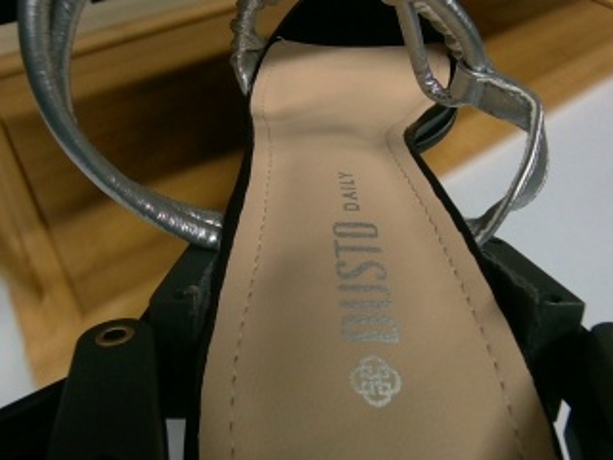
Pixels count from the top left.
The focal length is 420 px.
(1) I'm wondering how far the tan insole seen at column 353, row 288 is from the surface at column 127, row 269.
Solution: approximately 5.0 inches
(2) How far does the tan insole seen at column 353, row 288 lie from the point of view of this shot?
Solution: approximately 3.0 inches
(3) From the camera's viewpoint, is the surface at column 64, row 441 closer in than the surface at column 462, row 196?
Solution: yes
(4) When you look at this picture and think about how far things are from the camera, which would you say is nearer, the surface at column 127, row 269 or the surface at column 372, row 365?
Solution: the surface at column 372, row 365
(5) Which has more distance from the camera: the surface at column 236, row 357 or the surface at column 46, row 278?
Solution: the surface at column 46, row 278
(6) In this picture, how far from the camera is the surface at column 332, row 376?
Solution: approximately 2.5 inches
